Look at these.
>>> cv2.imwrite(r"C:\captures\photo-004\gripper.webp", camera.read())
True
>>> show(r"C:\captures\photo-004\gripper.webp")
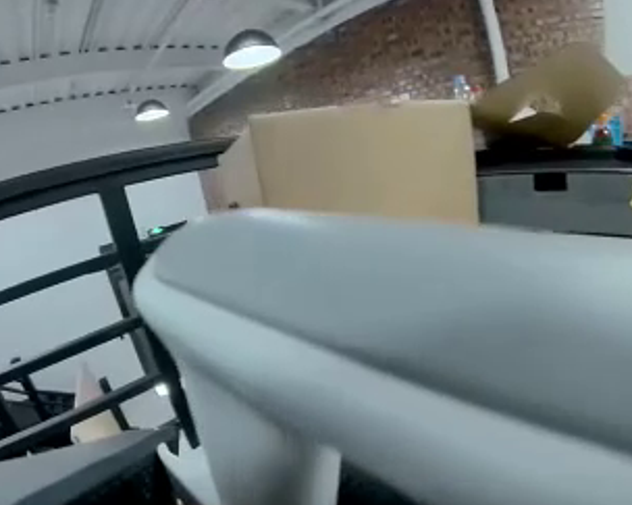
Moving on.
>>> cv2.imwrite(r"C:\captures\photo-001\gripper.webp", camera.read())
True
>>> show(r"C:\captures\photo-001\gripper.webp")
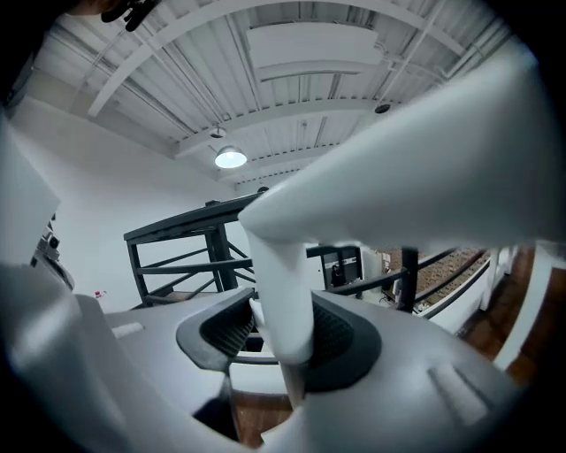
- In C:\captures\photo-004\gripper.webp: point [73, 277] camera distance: 0.58 meters.
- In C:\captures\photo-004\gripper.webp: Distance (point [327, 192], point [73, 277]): 0.65 meters.
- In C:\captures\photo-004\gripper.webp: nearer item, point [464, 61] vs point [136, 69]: Point [464, 61].
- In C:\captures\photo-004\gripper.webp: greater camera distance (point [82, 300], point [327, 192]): Point [82, 300].
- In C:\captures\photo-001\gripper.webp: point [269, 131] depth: 2.70 meters.
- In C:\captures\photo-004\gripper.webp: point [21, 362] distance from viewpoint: 0.48 meters.
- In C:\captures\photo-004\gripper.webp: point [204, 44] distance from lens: 4.06 meters.
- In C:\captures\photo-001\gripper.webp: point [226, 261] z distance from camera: 0.49 meters.
